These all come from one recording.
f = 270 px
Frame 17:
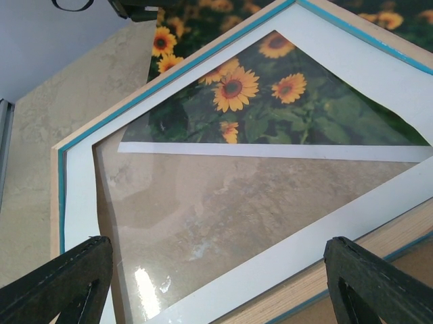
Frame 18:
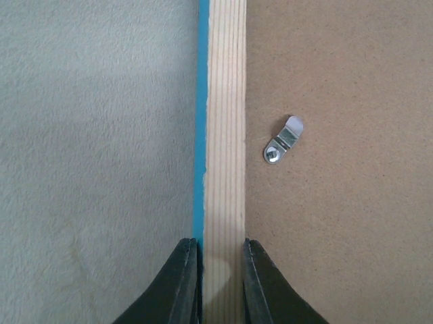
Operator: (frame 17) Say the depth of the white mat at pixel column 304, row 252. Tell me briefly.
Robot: Estimated at 210 mm.
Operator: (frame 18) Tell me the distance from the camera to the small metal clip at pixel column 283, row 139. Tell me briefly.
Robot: Looks like 110 mm.
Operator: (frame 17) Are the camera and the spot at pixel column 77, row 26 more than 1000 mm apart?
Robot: no
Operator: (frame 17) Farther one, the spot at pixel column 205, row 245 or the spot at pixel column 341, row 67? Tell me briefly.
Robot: The spot at pixel column 341, row 67, by depth.
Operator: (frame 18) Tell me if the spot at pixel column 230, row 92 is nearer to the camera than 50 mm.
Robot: no
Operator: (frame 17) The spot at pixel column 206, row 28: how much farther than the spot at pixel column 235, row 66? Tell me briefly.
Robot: I'd say 61 mm.
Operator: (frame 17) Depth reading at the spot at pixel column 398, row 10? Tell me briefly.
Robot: 306 mm from the camera.
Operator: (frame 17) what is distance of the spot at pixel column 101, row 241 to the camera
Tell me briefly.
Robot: It's roughly 95 mm from the lens.
